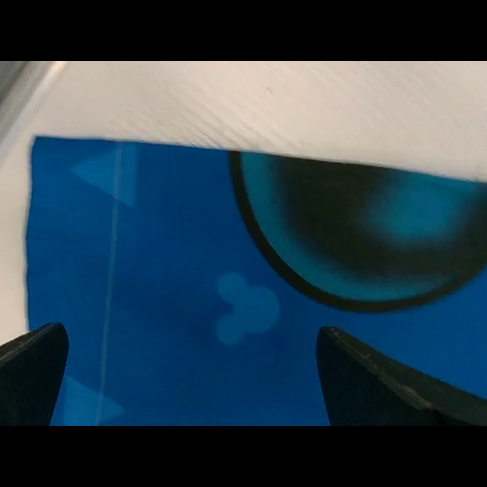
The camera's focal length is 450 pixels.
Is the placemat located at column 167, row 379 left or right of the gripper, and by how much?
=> 1.5 cm left.
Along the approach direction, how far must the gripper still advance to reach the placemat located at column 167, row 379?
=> About 2.6 cm.
